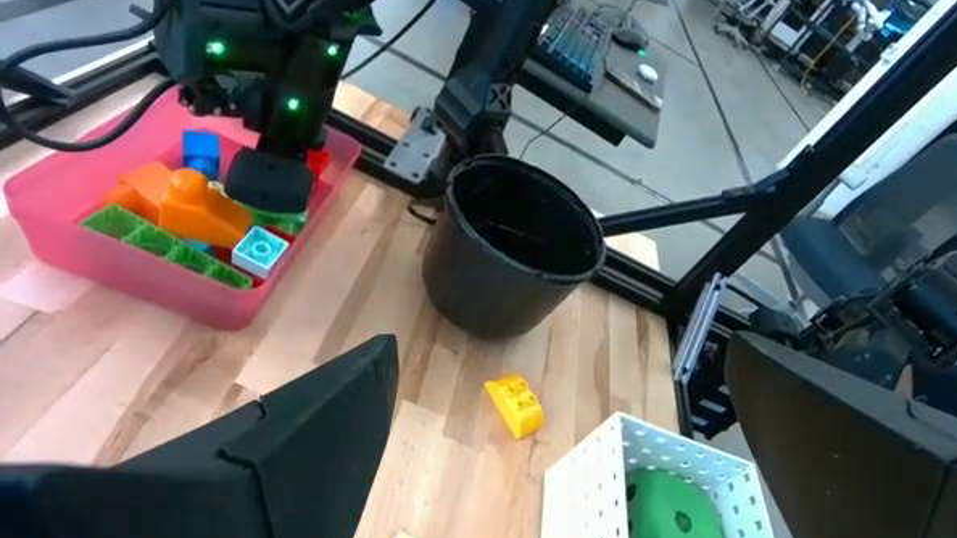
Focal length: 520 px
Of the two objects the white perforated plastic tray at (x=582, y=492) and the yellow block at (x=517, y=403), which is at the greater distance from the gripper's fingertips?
the yellow block

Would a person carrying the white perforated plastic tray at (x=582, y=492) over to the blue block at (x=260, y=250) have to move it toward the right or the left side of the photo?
left

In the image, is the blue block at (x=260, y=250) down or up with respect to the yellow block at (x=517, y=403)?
up

